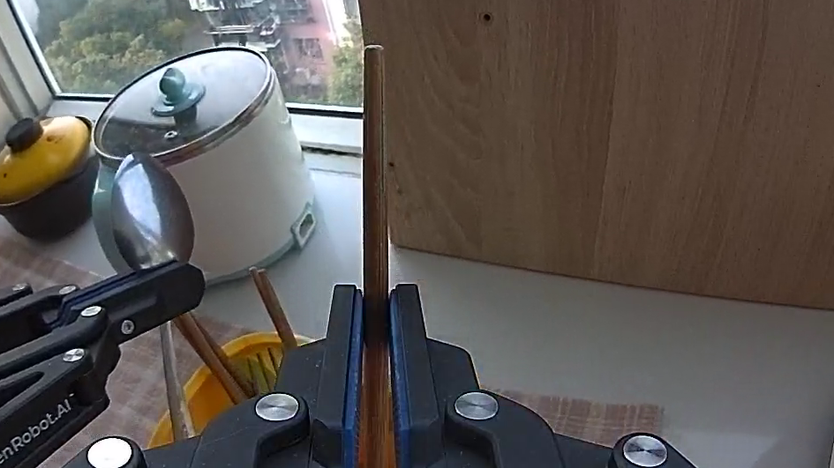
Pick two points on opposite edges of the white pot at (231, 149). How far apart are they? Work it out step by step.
Real span ≈ 18.9 cm
Edges: (166, 63), (238, 276)
Span in the image = √((238 - 166)² + (276 - 63)²) = 225 px
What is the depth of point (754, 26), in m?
0.254
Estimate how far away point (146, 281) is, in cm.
17.6
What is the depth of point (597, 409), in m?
0.313
